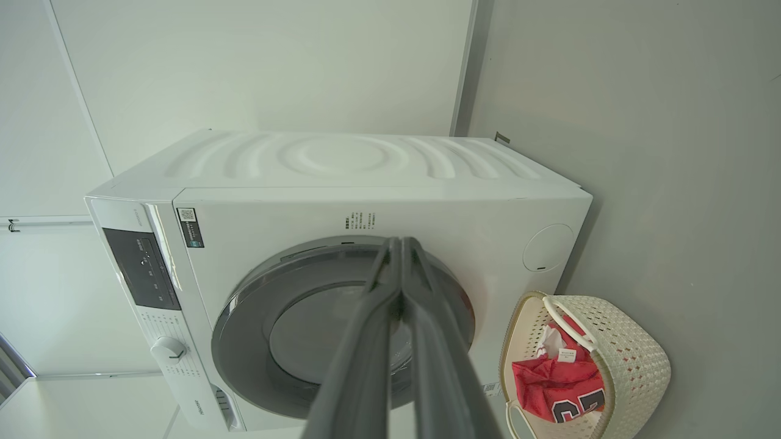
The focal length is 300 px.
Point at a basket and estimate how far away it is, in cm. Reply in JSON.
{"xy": [627, 354], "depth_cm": 40.3}
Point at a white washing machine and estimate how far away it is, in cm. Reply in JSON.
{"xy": [245, 221], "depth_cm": 39.7}
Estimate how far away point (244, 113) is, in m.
0.866
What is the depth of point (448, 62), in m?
0.880
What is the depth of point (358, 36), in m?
0.816
